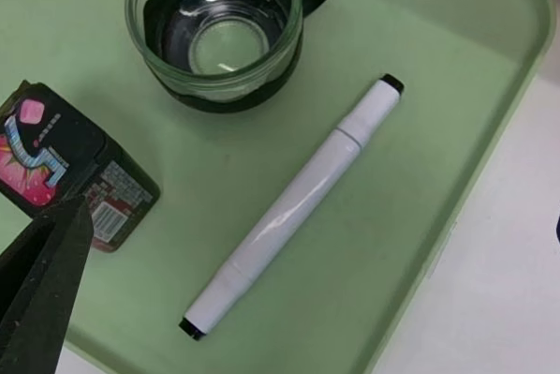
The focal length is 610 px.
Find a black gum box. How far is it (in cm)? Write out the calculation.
Pixel: (47, 156)
Edges: (29, 215), (99, 127)
Size in pixels = sqrt((99 - 29)**2 + (215 - 127)**2) = 112 px
Physical size ~ 4.0 cm
Depth = focal length * physical size / size in pixels = 610 * 4.0 / 112 = 21.8 cm
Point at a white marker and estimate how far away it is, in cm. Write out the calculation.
Pixel: (338, 151)
Edges: (188, 334), (397, 80)
Size in pixels = sqrt((397 - 188)**2 + (334 - 80)**2) = 329 px
Physical size ~ 15.3 cm
Depth = focal length * physical size / size in pixels = 610 * 15.3 / 329 = 28.4 cm
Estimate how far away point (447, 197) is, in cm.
28.9
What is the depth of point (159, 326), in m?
0.29
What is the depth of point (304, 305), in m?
0.28
